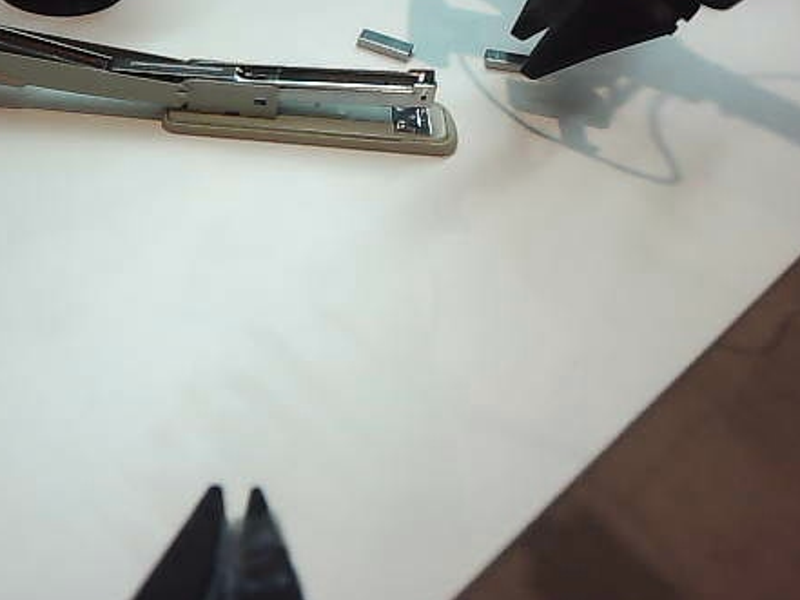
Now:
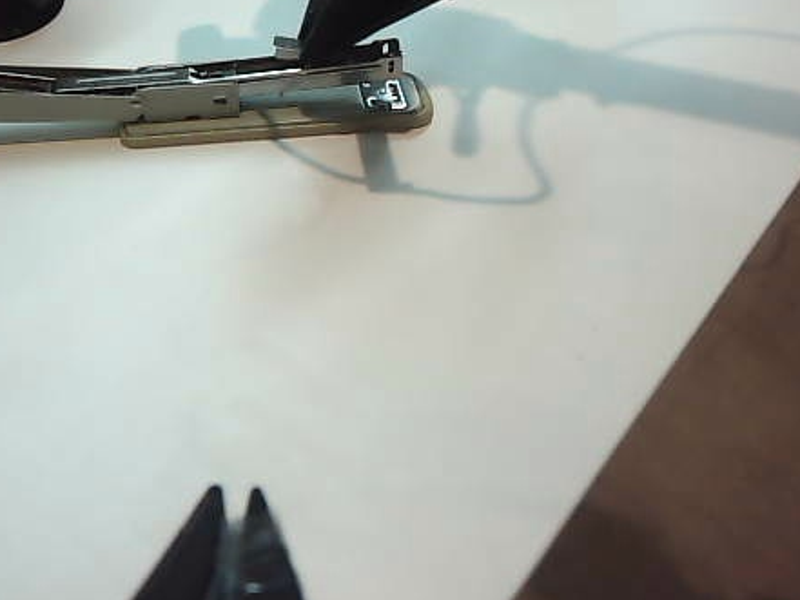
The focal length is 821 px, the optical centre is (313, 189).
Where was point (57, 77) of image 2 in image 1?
[113, 56]
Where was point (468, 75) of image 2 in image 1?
[495, 113]
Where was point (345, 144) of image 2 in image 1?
[370, 160]
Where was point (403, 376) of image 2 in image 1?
[392, 381]
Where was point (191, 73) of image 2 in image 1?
[237, 72]
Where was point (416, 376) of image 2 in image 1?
[404, 383]
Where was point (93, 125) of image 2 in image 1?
[138, 106]
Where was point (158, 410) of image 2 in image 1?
[162, 375]
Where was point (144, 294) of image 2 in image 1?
[163, 268]
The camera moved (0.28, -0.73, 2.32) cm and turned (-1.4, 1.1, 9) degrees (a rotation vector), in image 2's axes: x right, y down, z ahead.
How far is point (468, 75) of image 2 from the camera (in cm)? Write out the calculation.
In image 1: (495, 113)
Lens distortion: small
With the camera's turn undone = (495, 113) rotated by (1.4, -1.1, -9) degrees = (463, 67)
Disparity in y = 67 − 75 = -8 px, too small to triangulate
Depth by eye ≈ 45.8 cm
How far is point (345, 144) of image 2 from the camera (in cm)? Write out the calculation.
In image 1: (370, 160)
Lens distortion: small
With the camera's turn undone = (370, 160) rotated by (1.4, -1.1, -9) degrees = (347, 133)
Disparity in y = 133 − 144 = -11 px
Pixels from centre = 133 − 189 = -56 px
Depth = (focal length × move down − pixels from centre × move ahead) ÷ disparity = (821 × (-0.73) − (-56) × 2.32) ÷ (-11) = (-599.33 − (-129.92)) ÷ (-11) = -469.41 ÷ (-11) = 42.7 cm
